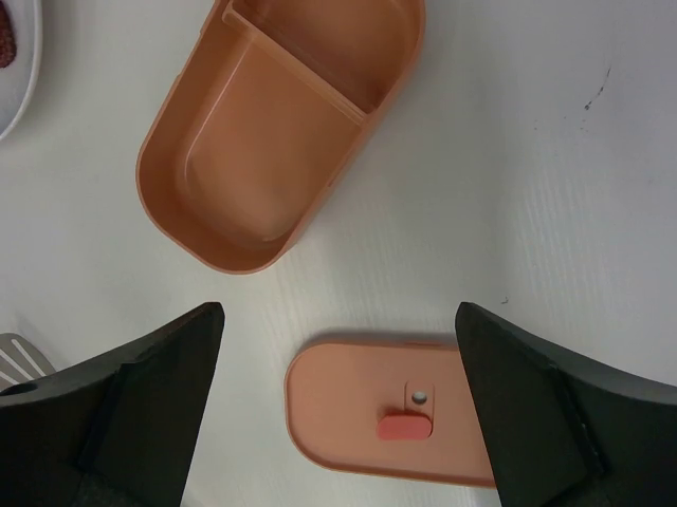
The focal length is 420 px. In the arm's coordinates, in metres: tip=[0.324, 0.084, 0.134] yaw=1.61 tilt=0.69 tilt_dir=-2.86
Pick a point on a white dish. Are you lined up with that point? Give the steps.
White dish: at (19, 76)
Going straight down, the gripper lands at: (377, 250)
Gap right in the picture ≈ -0.235 m
Gap up in the picture ≈ 0.113 m
Picture right, in the arm's axes = (cos(yaw), sin(yaw)) = (cos(1.61), sin(1.61)) = (-0.039, 0.999)
Picture up, in the arm's axes = (-sin(yaw), cos(yaw)) = (-0.999, -0.039)
Move = gap right × picture right + gap up × picture up = -0.235 × (-0.039, 0.999) + 0.113 × (-0.999, -0.039) = (-0.104, -0.239) m
Target = tip + move = (0.324, 0.084) + (-0.104, -0.239) = (0.220, -0.155) m
Length of the move = √((-0.104)² + (-0.239)²) = 0.261 m
Lined up (within 0.02 m)? 0.261 ≥ 0.02, so no
